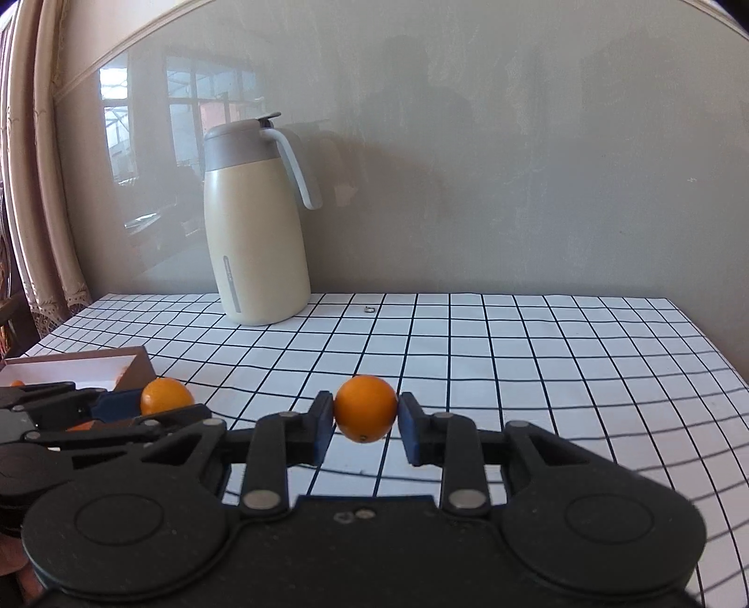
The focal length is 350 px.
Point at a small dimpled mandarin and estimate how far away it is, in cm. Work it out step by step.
Location: (365, 406)
Edges: (365, 375), (365, 442)
Size in pixels = 442 − 375 = 67 px
Real size ≈ 2.8 cm
Distance = focal length × real size ÷ size in pixels = 350 × 2.8 ÷ 67 = 14.6 cm
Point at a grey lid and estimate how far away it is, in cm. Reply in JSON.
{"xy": [232, 144], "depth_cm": 36.2}
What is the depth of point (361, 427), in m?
0.135
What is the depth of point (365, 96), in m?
0.416
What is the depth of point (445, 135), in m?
0.419
